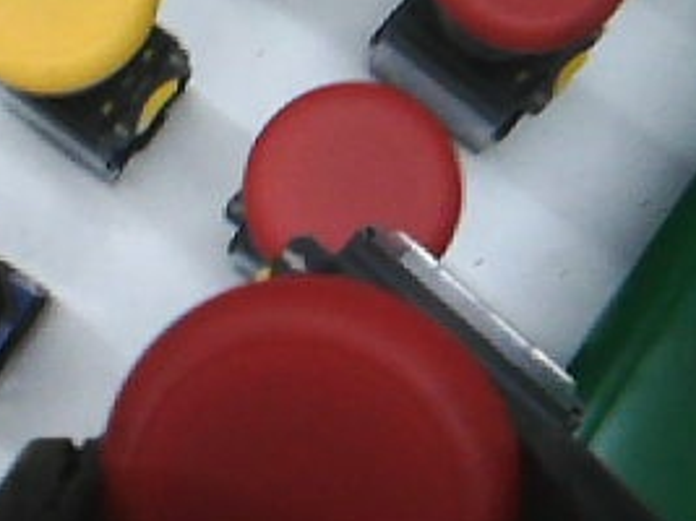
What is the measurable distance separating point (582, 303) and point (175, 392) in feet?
0.643

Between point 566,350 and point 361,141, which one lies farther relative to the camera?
point 566,350

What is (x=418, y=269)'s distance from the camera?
0.170 m

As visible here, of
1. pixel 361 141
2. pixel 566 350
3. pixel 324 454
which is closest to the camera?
pixel 324 454

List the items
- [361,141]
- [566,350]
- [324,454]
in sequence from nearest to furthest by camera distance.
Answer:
[324,454], [361,141], [566,350]

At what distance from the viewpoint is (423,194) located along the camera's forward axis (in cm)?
22.0

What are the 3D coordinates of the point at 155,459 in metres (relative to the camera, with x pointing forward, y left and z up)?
(0.114, 0.017, -0.018)

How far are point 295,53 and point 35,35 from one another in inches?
3.61

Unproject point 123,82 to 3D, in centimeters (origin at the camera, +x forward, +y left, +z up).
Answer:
(25.6, 4.5, 3.6)

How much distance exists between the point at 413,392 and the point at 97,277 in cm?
18.9

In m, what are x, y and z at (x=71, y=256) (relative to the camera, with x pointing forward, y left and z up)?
(0.290, 0.063, 0.001)

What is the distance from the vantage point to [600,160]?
30.2cm

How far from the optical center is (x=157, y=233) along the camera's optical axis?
0.292 m

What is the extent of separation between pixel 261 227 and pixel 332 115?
2.3cm

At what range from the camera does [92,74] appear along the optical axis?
22.1cm

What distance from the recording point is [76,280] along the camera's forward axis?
289 mm

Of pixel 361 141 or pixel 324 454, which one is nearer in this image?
pixel 324 454

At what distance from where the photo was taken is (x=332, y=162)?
0.721ft

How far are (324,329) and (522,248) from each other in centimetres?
19.0

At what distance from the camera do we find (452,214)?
0.725ft

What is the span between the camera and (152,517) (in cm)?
11.4

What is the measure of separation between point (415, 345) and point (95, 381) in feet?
0.606
